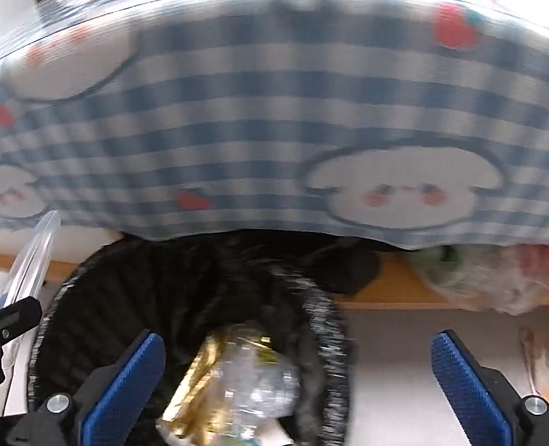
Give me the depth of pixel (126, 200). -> 8.9 in
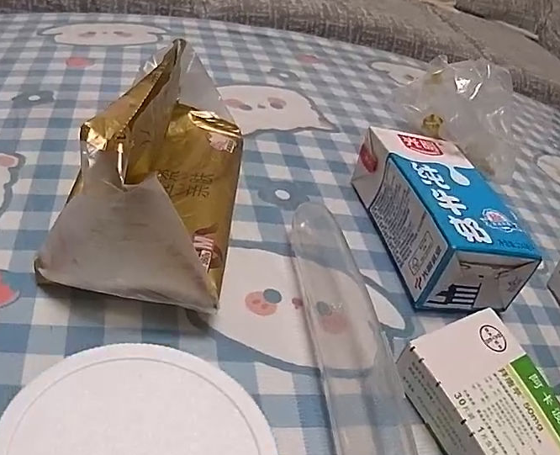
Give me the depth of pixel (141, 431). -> 2.3 in
